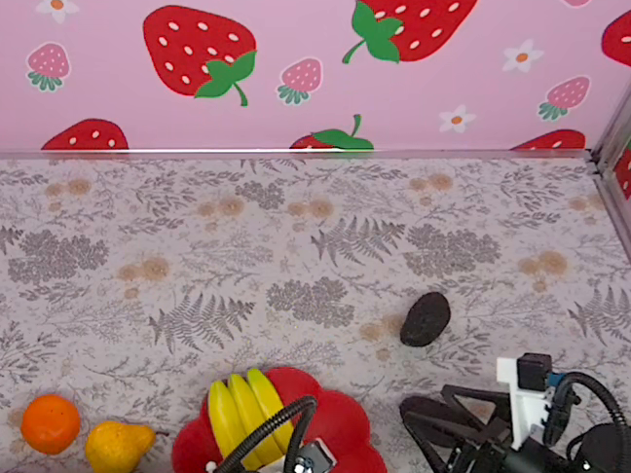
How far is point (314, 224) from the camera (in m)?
1.152
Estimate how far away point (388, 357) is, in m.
0.997
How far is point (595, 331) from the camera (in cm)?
102.3
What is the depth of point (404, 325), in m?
0.992
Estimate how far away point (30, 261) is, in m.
1.105
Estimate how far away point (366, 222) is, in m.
1.153
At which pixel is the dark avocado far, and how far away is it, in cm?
(426, 317), 99.5 cm
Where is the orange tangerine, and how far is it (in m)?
(51, 423), 0.871 m
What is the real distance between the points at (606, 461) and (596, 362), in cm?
41.2
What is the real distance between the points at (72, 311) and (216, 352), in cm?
22.4
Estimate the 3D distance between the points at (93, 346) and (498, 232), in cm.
65.7
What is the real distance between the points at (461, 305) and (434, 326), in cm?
9.4
